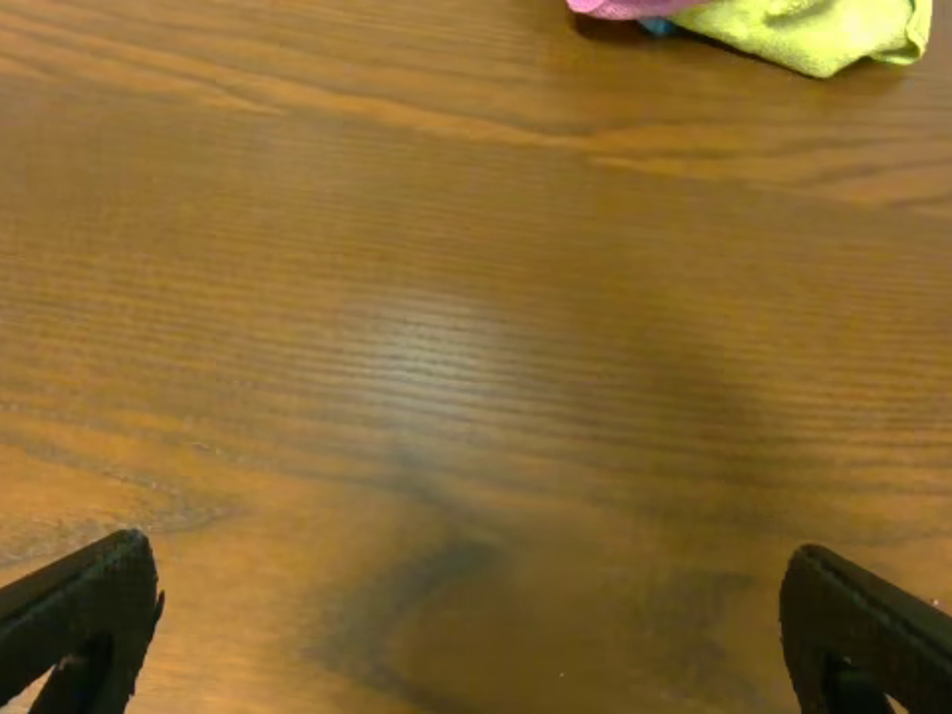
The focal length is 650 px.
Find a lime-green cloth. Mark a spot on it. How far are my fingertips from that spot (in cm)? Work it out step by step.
Where the fingertips would meet: pixel (462, 590), depth ≈ 9.5 cm
Lime-green cloth: pixel (812, 36), depth ≈ 32.6 cm
Ahead = object depth - fingertip depth = 32.6 - 9.5 = 23.1 cm
Right of the fingertips ≈ 17.8 cm
Down from the fingertips ≈ -19.7 cm
Total distance = √(ahead² + right² + down²) = √(23.1² + 17.8² + (-19.7)²) = 35.2 cm
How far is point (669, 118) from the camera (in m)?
0.314
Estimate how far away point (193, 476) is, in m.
0.196
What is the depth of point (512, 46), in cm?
33.2
